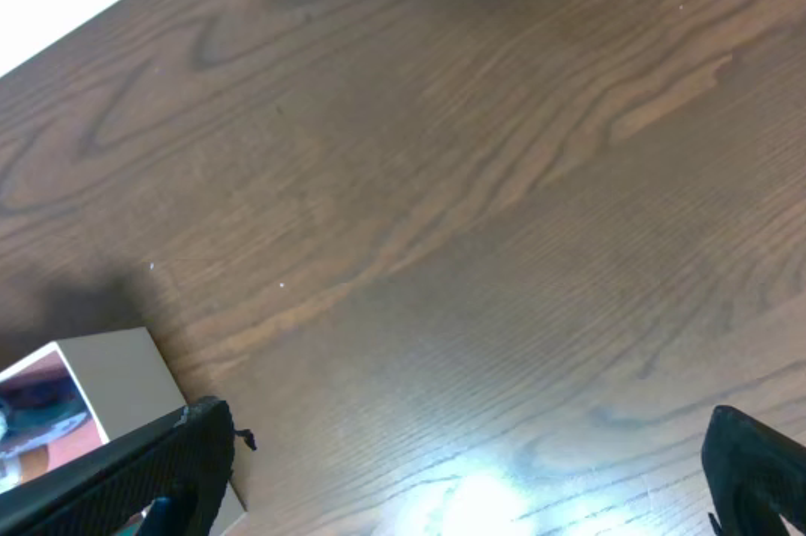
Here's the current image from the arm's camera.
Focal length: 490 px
How far left or right of the fingertips is the box at pixel (113, 363)? -> That's 10.9 inches left.
How far does the box at pixel (113, 363) lie from the point of view of this shot? -> Looks like 15.1 inches.
